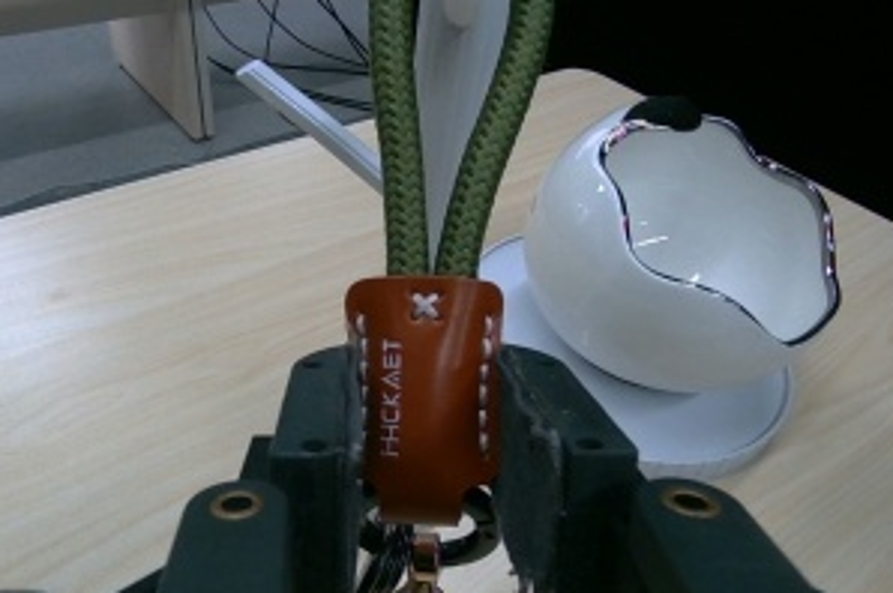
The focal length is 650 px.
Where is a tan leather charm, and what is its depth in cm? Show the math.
Position in the image: (427, 318)
Edges: (424, 277), (424, 522)
Span in pixels = 522 − 277 = 245 px
True span ≈ 3.3 cm
Distance = focal length × true span ÷ span in pixels = 650 × 3.3 ÷ 245 = 8.8 cm
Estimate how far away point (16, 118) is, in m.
1.719
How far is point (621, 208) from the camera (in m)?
0.244
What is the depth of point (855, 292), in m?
0.393
